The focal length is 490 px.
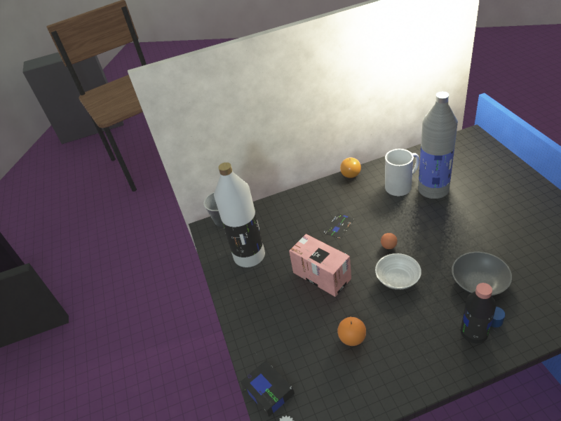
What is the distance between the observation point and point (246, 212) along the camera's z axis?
1.20 meters

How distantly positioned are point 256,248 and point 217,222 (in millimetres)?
203

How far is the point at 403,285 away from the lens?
3.935ft

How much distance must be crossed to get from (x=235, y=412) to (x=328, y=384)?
0.84 metres

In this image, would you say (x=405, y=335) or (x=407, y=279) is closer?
(x=405, y=335)

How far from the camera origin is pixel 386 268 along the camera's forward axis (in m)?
1.24

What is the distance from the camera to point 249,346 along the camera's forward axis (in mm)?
1141

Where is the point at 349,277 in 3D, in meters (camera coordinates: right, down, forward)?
(0.173, 0.168, 1.230)

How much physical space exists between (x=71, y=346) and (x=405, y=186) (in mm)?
1544

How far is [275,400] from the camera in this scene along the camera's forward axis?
3.308 feet

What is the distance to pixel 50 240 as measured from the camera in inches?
101.52

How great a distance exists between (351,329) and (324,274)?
157 millimetres

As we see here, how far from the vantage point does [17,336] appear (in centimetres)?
210.7

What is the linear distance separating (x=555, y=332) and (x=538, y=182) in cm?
50.2

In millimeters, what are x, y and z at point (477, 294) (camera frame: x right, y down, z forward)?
(395, 168, 987)

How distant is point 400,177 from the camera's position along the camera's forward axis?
1389 millimetres

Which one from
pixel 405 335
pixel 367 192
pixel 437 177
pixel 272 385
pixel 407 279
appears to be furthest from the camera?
pixel 367 192

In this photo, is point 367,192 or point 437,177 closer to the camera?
point 437,177

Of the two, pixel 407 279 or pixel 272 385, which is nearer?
pixel 272 385

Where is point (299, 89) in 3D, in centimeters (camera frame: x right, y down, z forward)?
(5.6, -35.2, 143.3)

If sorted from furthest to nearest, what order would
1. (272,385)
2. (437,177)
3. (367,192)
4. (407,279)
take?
(367,192) > (437,177) > (407,279) > (272,385)

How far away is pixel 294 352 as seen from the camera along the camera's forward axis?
3.657 ft

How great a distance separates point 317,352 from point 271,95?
727 millimetres
